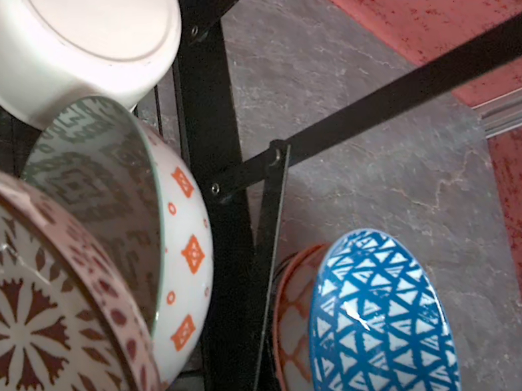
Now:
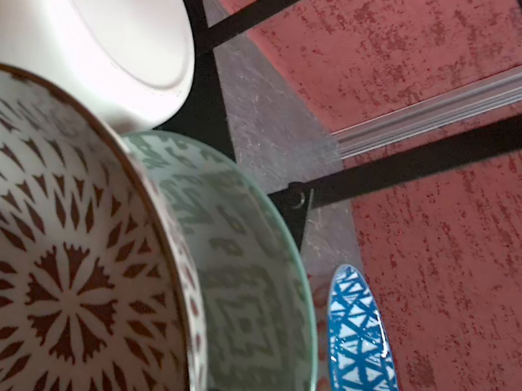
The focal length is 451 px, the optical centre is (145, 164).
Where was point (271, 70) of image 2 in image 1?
[371, 40]
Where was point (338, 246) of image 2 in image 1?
[469, 234]
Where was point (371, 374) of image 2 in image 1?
[428, 358]
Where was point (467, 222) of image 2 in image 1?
out of view
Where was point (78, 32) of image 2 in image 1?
[30, 21]
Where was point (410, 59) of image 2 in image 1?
out of view
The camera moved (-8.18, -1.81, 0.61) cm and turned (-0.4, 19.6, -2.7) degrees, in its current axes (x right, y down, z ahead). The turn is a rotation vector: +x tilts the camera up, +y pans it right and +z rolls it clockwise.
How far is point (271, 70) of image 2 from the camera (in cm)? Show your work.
Match in image 1: (371, 40)
Lens distortion: small, but non-square pixels can throw off triangulation
Depth by eye ≈ 56.4 cm
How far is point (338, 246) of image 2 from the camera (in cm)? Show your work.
Match in image 1: (469, 234)
Lens distortion: small
Corrected for the turn = (469, 234) rotated by (0.4, -19.6, 2.7) degrees = (272, 230)
Disparity in x = 272 - 338 = -66 px
Pixels from centre = 272 - 145 = 127 px
Depth = (focal length · move right - pixels from centre · move ahead) / disparity = (451 · (-8.18) - 127 · 0.61) / (-66) = (-3689.18 - 77.47) / (-66) = -3766.65 / (-66) = 57.1 cm
